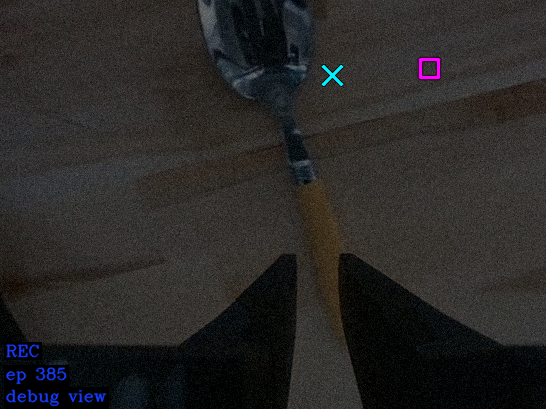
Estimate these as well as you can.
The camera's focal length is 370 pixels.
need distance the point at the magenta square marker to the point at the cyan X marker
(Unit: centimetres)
approximately 4.4 cm
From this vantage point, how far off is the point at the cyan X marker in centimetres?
approximately 16.2 cm
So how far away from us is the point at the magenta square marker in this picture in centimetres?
approximately 16.3 cm
